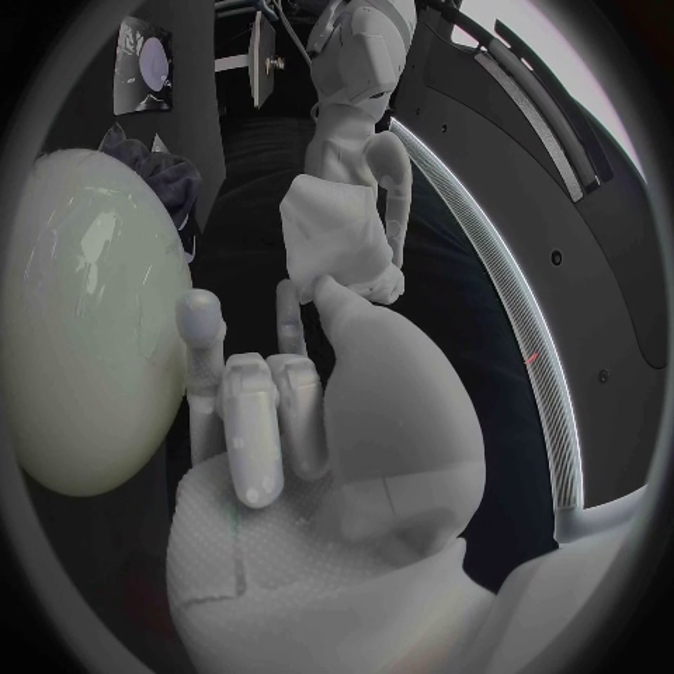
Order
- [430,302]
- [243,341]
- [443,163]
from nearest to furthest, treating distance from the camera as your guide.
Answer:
1. [243,341]
2. [430,302]
3. [443,163]

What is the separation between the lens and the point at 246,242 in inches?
29.75

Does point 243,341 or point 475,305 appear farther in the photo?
point 475,305

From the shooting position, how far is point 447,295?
35.44 inches

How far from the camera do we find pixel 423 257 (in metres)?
0.968

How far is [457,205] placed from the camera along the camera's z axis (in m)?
1.196

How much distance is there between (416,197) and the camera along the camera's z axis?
122.0cm

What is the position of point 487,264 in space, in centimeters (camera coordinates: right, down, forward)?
(109.9, -40.6, 103.1)

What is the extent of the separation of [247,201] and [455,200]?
5.025 feet

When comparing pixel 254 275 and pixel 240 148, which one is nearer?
pixel 254 275

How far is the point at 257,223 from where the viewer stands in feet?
2.653

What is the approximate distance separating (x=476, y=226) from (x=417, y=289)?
2.705 feet

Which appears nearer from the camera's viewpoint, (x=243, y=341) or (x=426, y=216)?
(x=243, y=341)

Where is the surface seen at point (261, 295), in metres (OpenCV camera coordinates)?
(-0.262, -0.123, 0.676)

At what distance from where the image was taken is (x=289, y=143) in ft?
3.981

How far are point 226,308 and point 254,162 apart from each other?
3.256 ft

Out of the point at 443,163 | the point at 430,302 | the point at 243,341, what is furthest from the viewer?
the point at 443,163

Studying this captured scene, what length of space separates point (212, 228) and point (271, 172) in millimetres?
528

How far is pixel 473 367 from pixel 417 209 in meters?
0.929

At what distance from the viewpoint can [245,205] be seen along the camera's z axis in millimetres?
849

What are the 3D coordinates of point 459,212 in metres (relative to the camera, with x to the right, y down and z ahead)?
(1.018, -0.790, 1.182)

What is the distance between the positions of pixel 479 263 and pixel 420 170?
99.0 cm

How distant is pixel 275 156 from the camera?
1.100 metres
